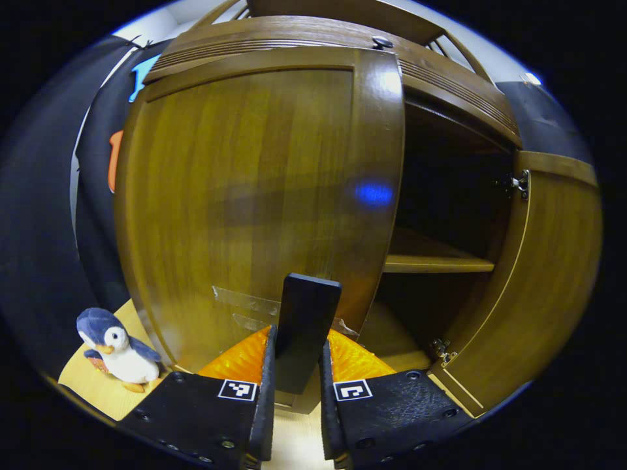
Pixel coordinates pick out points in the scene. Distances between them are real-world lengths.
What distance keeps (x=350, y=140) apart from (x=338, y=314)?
0.454 ft

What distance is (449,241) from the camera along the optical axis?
362 mm

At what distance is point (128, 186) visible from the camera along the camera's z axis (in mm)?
138

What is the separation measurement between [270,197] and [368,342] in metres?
0.431

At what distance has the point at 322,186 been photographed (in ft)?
0.400

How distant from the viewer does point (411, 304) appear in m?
0.488

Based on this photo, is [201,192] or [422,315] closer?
[201,192]

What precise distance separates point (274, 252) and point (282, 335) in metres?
0.062

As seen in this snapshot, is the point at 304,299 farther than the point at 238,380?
Yes

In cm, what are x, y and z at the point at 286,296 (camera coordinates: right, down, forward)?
(-1.5, 3.9, 11.0)

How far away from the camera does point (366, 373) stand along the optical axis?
0.076 meters

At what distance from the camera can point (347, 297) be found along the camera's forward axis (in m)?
0.143

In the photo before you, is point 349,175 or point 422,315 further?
point 422,315

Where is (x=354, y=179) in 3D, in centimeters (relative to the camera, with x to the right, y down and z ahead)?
(2.5, -3.8, 12.0)

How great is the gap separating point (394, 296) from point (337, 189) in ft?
1.803

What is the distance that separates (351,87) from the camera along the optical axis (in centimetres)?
10.3

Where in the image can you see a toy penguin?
[116, 346]

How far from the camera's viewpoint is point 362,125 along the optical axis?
11.1 centimetres
